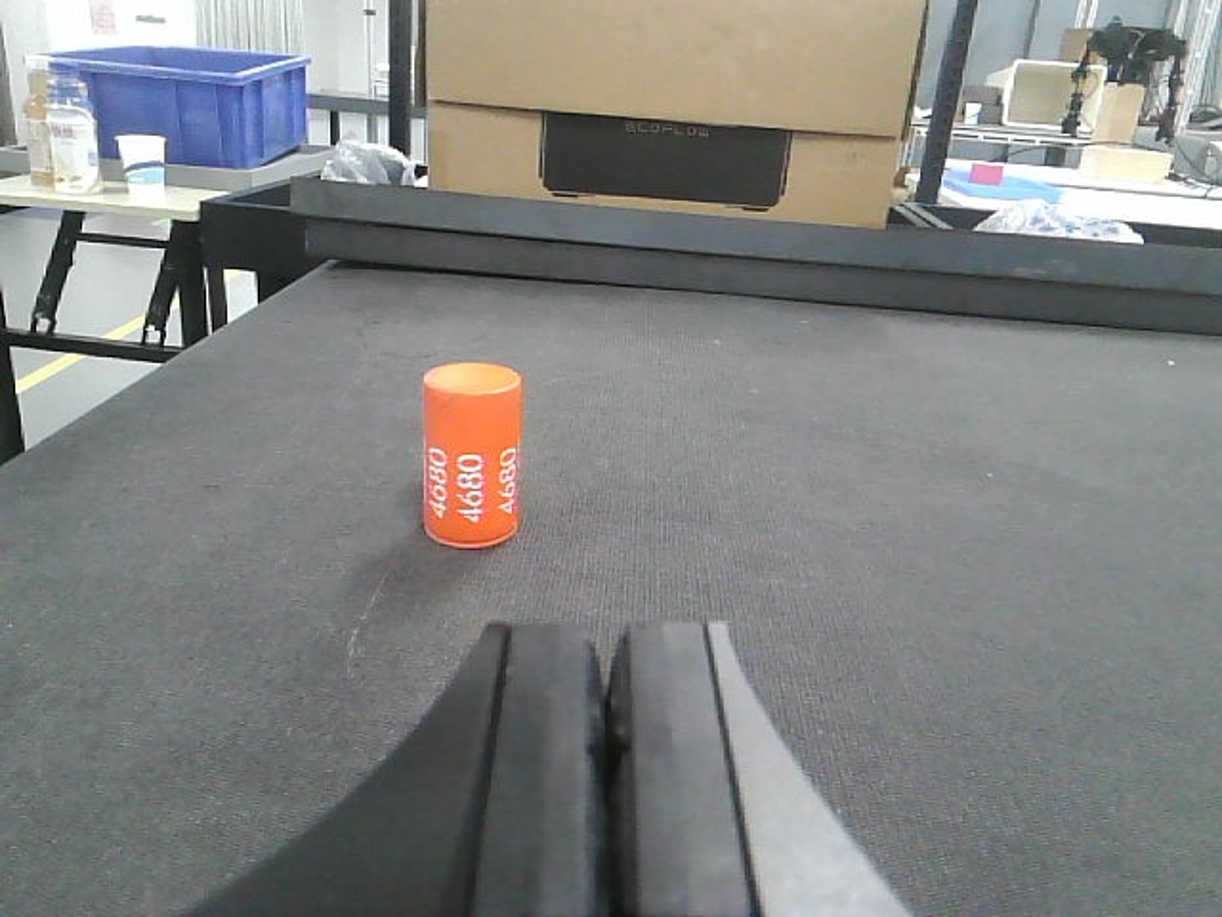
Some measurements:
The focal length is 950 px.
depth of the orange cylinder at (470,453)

43.2 cm

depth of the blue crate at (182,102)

152.2 cm

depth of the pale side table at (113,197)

143.4 cm

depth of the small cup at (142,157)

145.2 cm

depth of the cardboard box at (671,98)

91.1 cm

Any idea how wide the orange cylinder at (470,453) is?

4.4 cm

